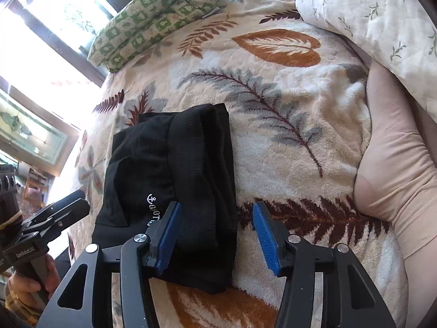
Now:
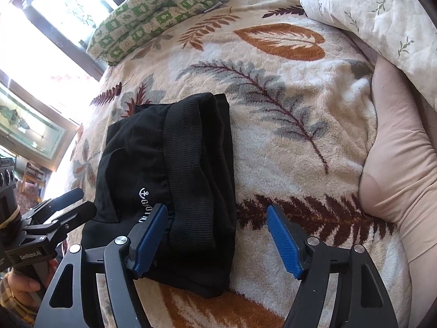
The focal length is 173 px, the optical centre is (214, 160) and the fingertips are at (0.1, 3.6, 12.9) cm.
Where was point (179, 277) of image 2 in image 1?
[185, 275]
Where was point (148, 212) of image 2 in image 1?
[156, 216]
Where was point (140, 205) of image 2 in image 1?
[148, 210]
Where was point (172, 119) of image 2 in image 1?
[175, 129]
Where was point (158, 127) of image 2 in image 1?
[162, 137]
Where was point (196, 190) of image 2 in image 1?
[199, 194]
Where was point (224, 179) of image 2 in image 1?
[225, 184]
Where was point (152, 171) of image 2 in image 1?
[158, 178]
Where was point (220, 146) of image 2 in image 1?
[220, 154]
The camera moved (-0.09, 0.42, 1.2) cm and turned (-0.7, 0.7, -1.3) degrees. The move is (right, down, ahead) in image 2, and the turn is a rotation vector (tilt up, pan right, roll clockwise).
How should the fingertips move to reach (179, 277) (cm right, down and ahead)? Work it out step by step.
Same point in image 1: (185, 275)
Lens distortion: too large to triangulate
Estimated depth ≈ 11.8 cm
Right of the camera ≈ -3.0 cm
Down from the camera ≈ 9.8 cm
Offset = (right, down, depth) − fingertips = (-3.0, 9.8, 11.8) − (0.1, 3.6, 12.9) = (-3.1, 6.2, -1.1) cm
Between the fingers? no
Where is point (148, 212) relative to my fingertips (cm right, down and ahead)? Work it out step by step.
Same point in image 1: (156, 216)
Lens distortion: small
With the camera's turn undone = (156, 216) rotated by (0.7, -0.7, 1.3) degrees = (153, 213)
Parallax in x = 153 − 148 = 5 px, too small to triangulate
Estimated depth ≈ 13.8 cm
Right of the camera ≈ -5.8 cm
Down from the camera ≈ 4.5 cm
Offset = (right, down, depth) − fingertips = (-5.8, 4.5, 13.8) − (0.1, 3.6, 12.9) = (-5.9, 0.9, 0.9) cm
Between the fingers? no
